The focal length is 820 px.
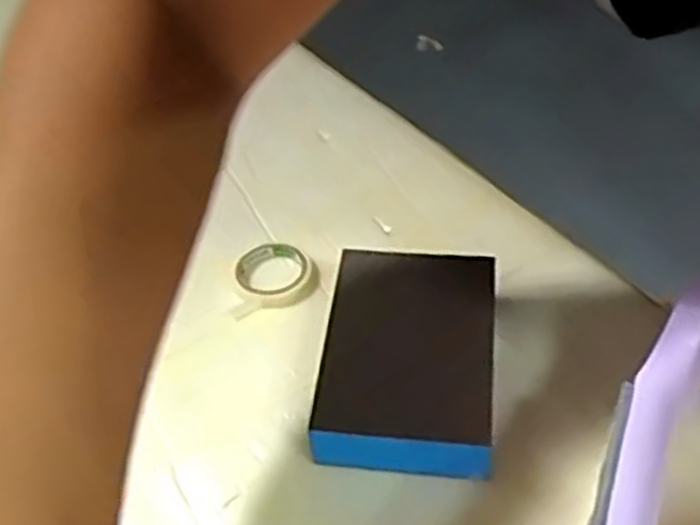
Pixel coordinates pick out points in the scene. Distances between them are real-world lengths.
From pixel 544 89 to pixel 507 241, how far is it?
1.428 m

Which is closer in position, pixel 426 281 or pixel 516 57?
pixel 426 281

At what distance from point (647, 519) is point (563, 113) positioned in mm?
1626

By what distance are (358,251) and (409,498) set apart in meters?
0.114

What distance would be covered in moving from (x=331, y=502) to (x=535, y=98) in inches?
60.88

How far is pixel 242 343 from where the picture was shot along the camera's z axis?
37.4 cm

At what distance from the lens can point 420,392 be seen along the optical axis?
32.0cm

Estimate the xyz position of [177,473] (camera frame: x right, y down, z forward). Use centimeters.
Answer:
(-6.8, 8.3, 32.0)

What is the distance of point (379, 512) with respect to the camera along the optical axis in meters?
0.312

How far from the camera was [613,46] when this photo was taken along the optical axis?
1.768 meters

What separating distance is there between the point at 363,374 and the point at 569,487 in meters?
0.090

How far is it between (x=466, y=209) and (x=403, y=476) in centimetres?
15.6

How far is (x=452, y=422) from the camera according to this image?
0.307 meters

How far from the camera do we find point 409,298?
358mm

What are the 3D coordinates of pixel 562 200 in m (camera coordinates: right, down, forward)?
(0.470, -0.136, 1.832)

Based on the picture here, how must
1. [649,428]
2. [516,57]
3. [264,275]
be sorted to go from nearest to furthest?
[649,428], [264,275], [516,57]

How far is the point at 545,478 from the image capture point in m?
0.315

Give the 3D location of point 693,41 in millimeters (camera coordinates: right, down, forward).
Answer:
(745, -480, 1817)

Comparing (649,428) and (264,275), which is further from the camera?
(264,275)

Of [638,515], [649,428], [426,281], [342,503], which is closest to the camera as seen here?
[638,515]

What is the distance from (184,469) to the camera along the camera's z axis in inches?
12.67

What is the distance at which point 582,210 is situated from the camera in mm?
1848

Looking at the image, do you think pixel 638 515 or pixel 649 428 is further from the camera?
pixel 649 428
